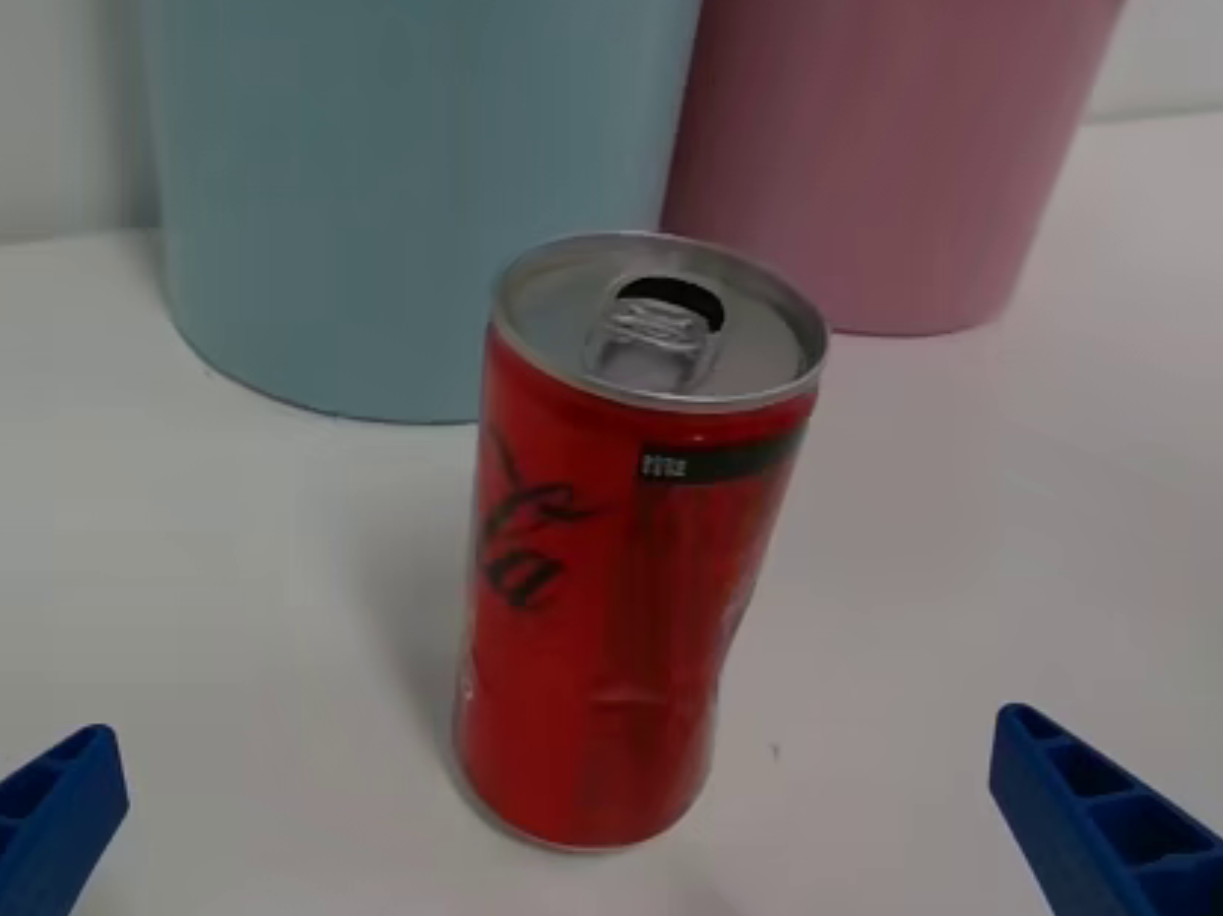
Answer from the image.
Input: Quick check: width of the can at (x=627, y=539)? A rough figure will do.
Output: ~0.05 m
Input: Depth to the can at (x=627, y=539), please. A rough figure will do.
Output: ~0.17 m
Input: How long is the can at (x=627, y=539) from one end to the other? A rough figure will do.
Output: ~0.11 m
